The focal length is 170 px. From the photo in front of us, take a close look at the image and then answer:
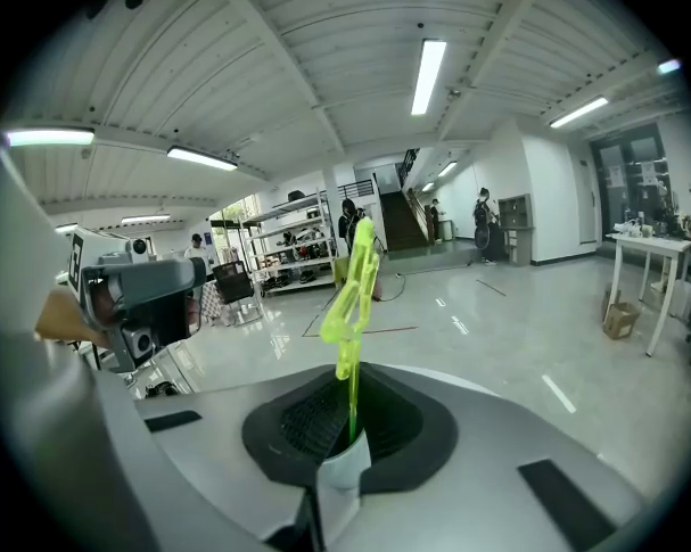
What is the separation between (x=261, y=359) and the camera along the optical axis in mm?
1561

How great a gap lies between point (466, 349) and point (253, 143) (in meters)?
3.981

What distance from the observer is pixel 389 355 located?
128.8 cm

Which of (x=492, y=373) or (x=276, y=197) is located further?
(x=276, y=197)

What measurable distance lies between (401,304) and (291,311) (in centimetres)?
170.0

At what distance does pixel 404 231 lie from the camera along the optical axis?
5647mm

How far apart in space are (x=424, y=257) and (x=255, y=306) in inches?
145.25

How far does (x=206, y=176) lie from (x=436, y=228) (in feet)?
21.335

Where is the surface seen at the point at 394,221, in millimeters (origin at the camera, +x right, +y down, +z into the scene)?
(1697, -1915, 5707)

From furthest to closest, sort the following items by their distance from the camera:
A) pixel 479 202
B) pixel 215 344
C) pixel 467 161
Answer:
pixel 467 161
pixel 479 202
pixel 215 344

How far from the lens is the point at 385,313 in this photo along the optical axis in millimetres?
2036

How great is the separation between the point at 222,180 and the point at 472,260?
5873 millimetres

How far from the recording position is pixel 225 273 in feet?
7.570

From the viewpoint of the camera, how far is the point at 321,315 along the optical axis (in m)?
2.324

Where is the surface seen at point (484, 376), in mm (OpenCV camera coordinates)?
(883, 644, 813)

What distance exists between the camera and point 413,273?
11.443ft

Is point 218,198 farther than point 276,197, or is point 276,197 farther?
point 276,197

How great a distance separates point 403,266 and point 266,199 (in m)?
5.480

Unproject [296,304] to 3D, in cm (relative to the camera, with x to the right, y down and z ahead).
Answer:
(-87.2, 50.5, 298.4)

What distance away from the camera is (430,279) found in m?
2.899

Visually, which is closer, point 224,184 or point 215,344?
point 215,344

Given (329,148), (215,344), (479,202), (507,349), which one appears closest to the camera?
(507,349)

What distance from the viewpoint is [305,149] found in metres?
2.972
